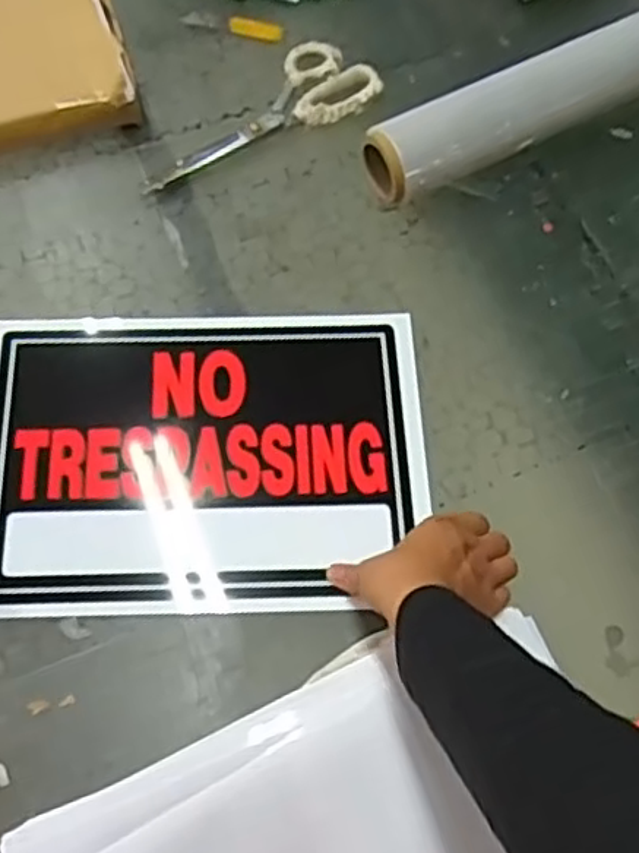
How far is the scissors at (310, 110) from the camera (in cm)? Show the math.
Opposite edges: (147, 182), (382, 90)
Physical span across the view ≈ 23.5 cm
Span in the image = √((382 - 147)² + (182 - 90)²) = 252 px
Focal length ≈ 870 px
Distance = focal length · physical span / span in the image = 870 · 23.5 / 252 = 81.1 cm
